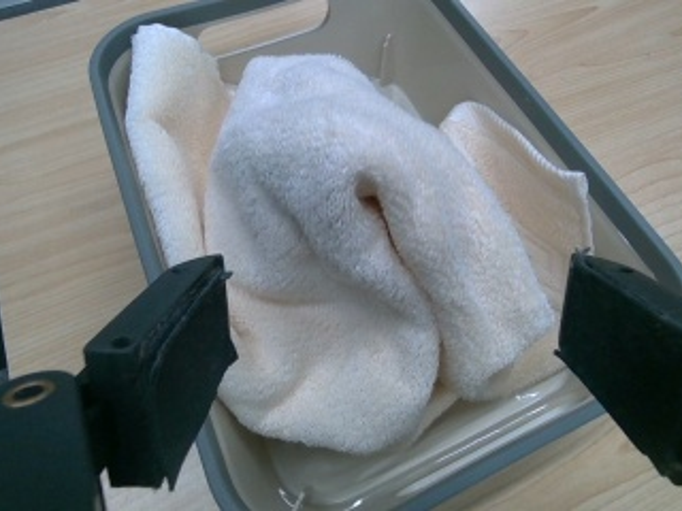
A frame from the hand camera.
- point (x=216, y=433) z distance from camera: 16 cm
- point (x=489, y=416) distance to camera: 23 cm
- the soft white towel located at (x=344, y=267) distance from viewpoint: 15 cm
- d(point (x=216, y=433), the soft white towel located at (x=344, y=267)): 8 cm
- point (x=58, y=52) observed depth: 36 cm
